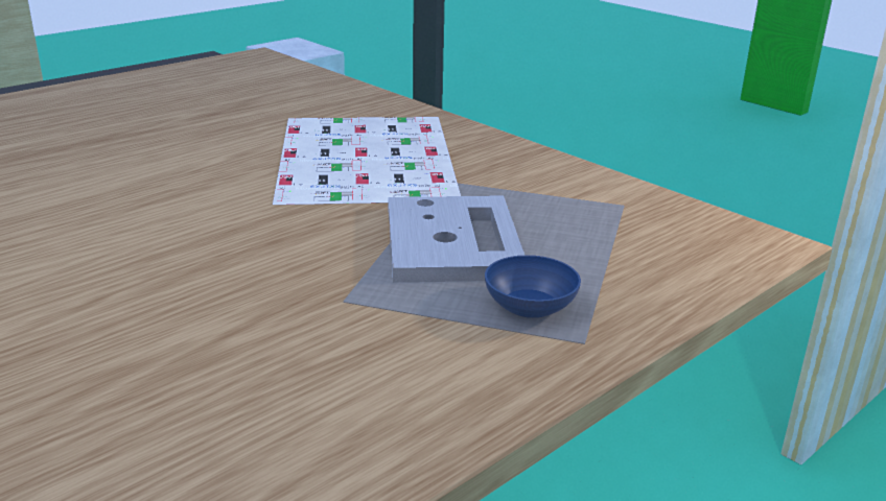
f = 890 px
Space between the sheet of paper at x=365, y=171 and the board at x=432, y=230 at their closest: 0.021 m
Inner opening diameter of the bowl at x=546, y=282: 0.080 m
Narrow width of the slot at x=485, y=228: 0.026 m
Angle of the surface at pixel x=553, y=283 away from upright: 42 degrees
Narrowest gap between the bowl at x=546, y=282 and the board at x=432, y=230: 0.009 m
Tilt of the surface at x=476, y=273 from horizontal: 90 degrees
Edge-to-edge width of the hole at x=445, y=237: 0.024 m
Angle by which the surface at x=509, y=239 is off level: 0 degrees
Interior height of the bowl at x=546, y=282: 0.026 m
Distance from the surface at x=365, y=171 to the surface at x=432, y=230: 0.210 m
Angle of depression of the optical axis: 27 degrees
